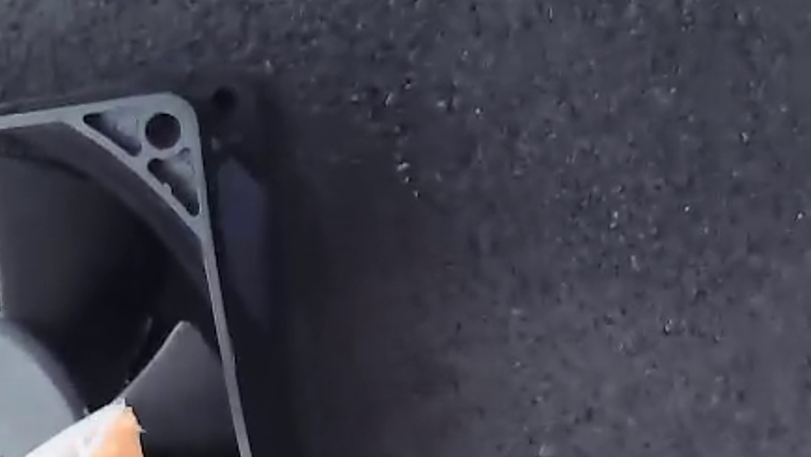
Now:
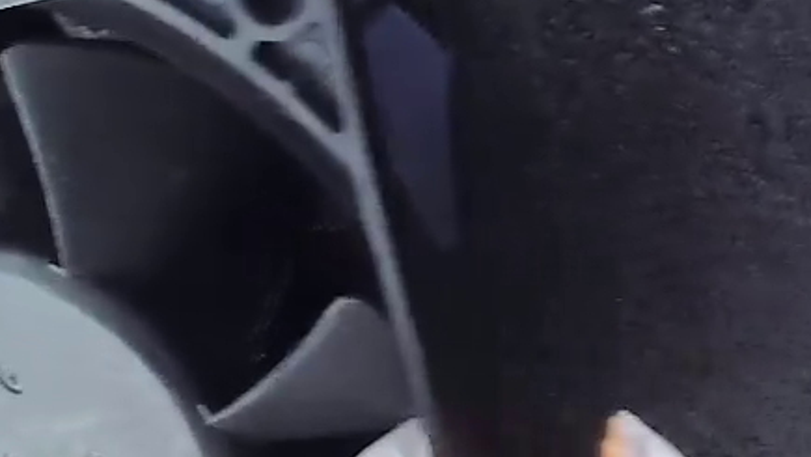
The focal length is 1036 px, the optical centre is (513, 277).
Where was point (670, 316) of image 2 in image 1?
[421, 386]
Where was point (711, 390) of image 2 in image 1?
[455, 443]
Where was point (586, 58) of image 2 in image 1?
[359, 202]
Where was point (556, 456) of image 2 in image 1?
out of view
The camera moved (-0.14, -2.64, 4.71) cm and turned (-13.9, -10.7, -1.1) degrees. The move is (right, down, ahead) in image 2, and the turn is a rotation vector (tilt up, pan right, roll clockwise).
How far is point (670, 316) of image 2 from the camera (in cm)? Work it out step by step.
In image 1: (421, 386)
Lens distortion: small
Corrected for the turn = (421, 386) rotated by (13.9, 10.7, 1.1) degrees = (616, 133)
Disparity in y = 133 - 316 = -183 px
Pixels from centre = 133 - 277 = -144 px
Depth = (focal length × move down - pixels from centre × move ahead) / disparity = (1036 × (-2.64) - (-144) × 4.71) / (-183) = (-2735.04 - (-678.24)) / (-183) = -2056.8 / (-183) = 11.2 cm
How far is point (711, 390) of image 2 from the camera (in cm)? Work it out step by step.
In image 1: (455, 443)
Lens distortion: small
Corrected for the turn = (455, 443) rotated by (13.9, 10.7, 1.1) degrees = (649, 190)
Disparity in y = 190 - 390 = -200 px
Pixels from centre = 190 - 277 = -87 px
Depth = (focal length × move down - pixels from centre × move ahead) / disparity = (1036 × (-2.64) - (-87) × 4.71) / (-200) = (-2735.04 - (-409.77)) / (-200) = -2325.27 / (-200) = 11.6 cm
